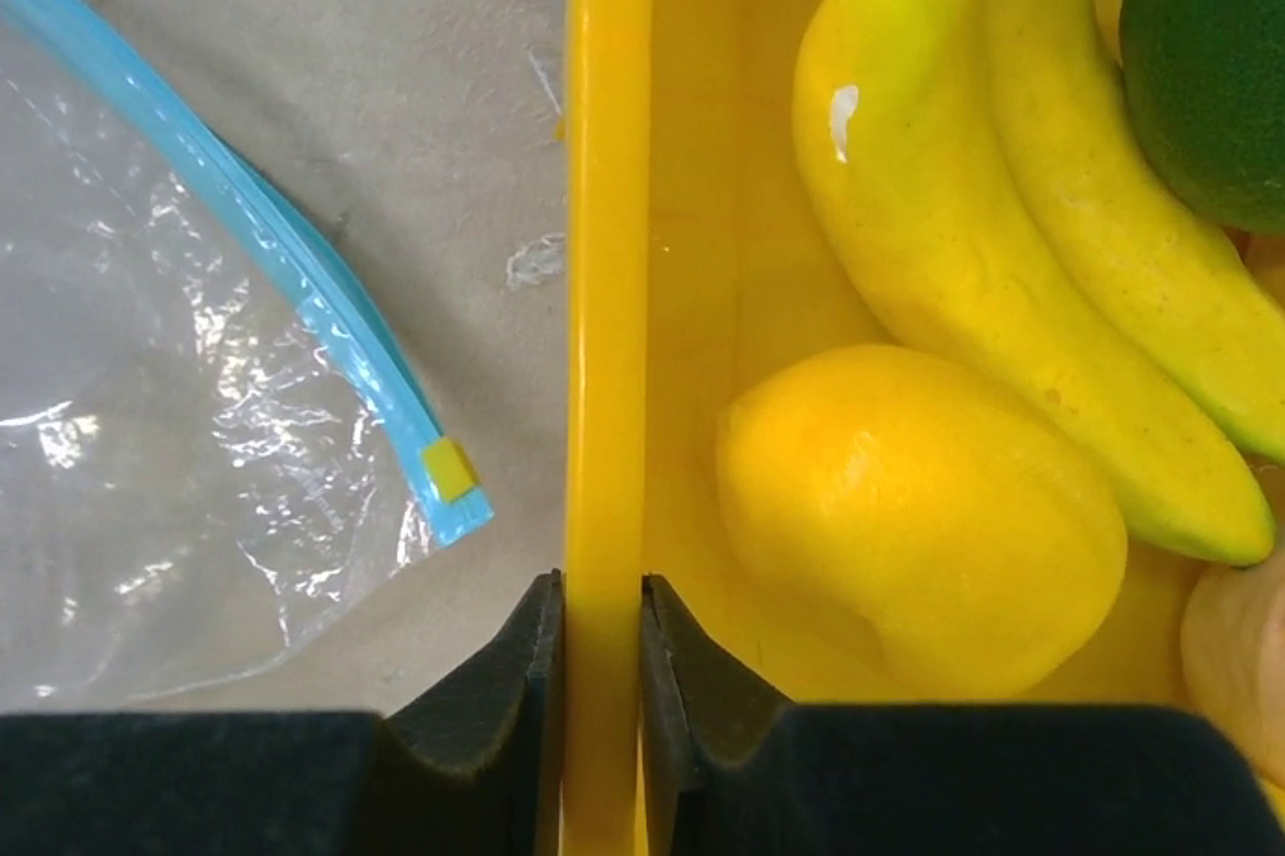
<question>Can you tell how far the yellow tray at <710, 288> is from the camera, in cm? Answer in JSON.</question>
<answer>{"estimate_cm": 19.4}</answer>
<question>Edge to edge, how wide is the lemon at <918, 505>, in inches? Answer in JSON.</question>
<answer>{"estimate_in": 3.2}</answer>
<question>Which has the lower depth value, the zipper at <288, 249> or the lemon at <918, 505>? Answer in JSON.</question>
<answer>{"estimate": "lemon"}</answer>
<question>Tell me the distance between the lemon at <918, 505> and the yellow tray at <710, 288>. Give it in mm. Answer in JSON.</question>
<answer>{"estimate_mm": 75}</answer>
